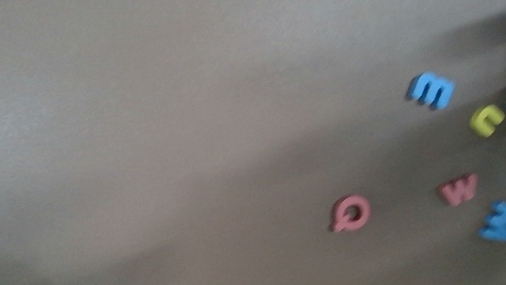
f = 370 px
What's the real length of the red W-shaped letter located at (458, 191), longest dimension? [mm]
35
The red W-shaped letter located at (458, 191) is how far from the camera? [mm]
353
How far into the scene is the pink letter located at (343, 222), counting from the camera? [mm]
340
